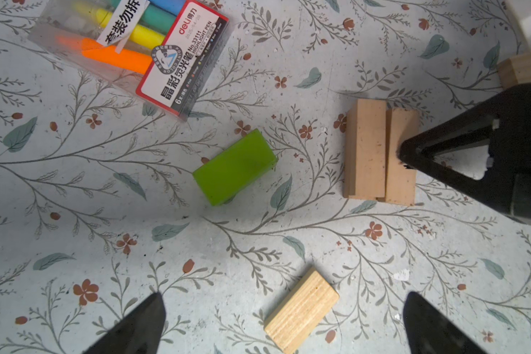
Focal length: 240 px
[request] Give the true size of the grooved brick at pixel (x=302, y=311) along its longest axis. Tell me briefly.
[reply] I'd put the grooved brick at pixel (x=302, y=311) at 61 mm.
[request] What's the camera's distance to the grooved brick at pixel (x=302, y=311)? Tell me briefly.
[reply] It's roughly 194 mm from the lens.
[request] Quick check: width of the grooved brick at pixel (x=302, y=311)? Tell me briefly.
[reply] It measures about 33 mm.
